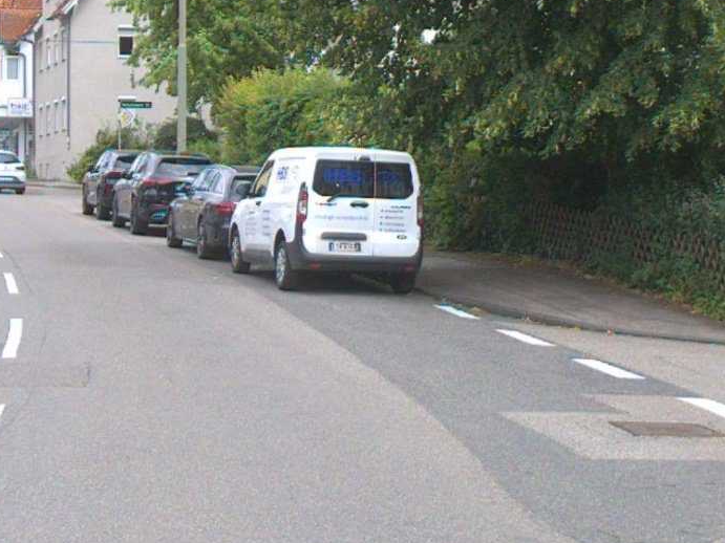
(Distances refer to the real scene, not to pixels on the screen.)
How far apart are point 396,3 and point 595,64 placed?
298 centimetres

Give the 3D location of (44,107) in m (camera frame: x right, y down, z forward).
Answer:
(-14.98, -7.33, 78.68)

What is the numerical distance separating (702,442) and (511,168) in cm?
1607

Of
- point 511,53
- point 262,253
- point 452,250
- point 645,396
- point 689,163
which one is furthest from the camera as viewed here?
point 452,250

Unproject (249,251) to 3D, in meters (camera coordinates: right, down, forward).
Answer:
(-1.61, -0.28, 23.97)

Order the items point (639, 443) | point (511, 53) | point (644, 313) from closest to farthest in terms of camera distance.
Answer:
point (639, 443) → point (644, 313) → point (511, 53)

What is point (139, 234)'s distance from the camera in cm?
3346

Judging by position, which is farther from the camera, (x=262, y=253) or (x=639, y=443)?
(x=262, y=253)

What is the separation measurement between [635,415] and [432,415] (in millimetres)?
1408

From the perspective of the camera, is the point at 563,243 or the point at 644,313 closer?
the point at 644,313

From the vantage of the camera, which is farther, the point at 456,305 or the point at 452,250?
the point at 452,250

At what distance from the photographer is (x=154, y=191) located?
32.6 meters

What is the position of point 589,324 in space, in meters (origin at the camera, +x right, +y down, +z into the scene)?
(2.56, 0.57, 19.60)

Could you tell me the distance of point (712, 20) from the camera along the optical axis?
20186 mm

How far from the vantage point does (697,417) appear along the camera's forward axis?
38.0 feet

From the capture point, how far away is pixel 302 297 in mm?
21162

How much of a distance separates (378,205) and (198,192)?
748 cm

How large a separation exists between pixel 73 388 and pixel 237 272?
12683 millimetres

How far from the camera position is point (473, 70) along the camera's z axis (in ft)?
70.8

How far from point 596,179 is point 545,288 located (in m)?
3.62

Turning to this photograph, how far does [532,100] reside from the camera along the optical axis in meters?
21.0

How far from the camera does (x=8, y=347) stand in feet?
48.6

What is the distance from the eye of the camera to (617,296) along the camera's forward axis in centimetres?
2153
